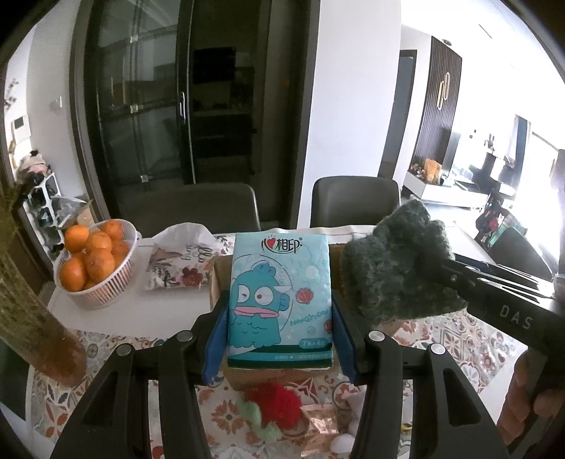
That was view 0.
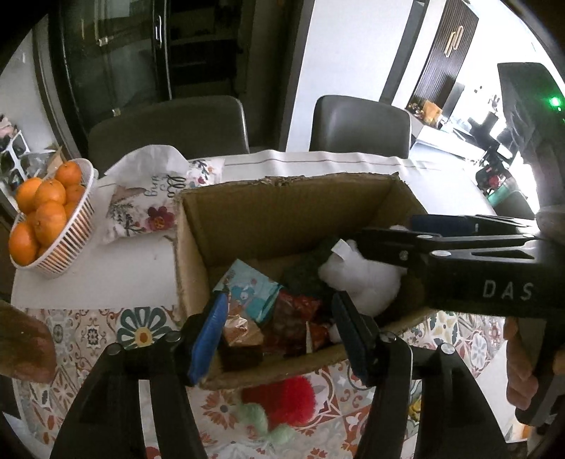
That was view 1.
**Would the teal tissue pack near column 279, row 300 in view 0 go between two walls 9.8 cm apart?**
Yes

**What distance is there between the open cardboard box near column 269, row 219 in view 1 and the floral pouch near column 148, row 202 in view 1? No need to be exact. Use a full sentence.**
The direct distance between the open cardboard box near column 269, row 219 in view 1 and the floral pouch near column 148, row 202 in view 1 works out to 19 cm.

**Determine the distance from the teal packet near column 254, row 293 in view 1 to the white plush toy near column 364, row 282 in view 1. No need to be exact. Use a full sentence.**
Going straight from the teal packet near column 254, row 293 in view 1 to the white plush toy near column 364, row 282 in view 1 covers 12 cm.

